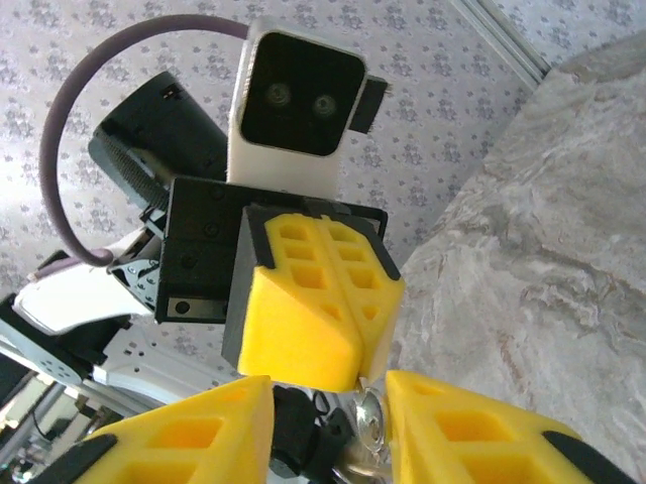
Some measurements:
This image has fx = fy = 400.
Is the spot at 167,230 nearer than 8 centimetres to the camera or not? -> No.
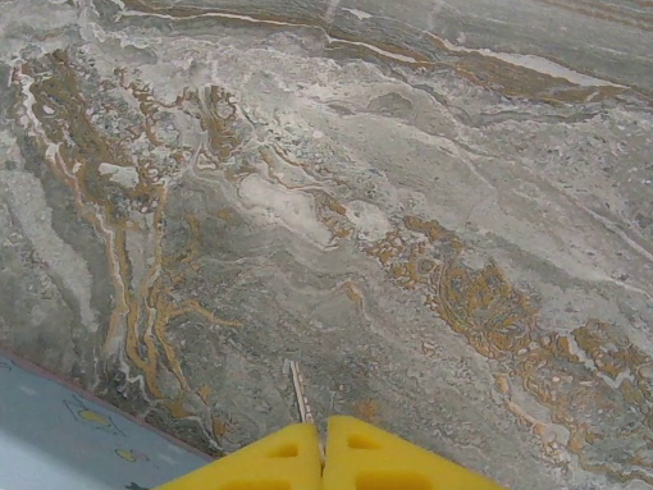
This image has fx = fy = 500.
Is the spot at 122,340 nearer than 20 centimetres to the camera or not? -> Yes.
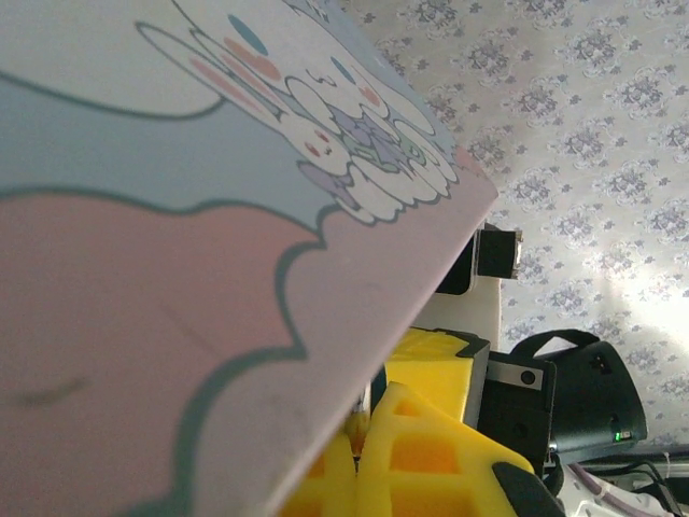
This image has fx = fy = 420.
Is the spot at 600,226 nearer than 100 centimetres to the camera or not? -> Yes.
